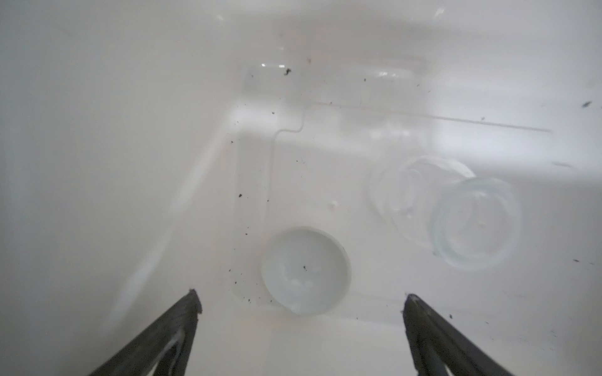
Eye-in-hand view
* **sideways move to the smooth white dish near (306, 270) (centimeters; positive means left):** -0.7
* **forward end effector travel left to the smooth white dish near (306, 270) (centimeters):** 6.5
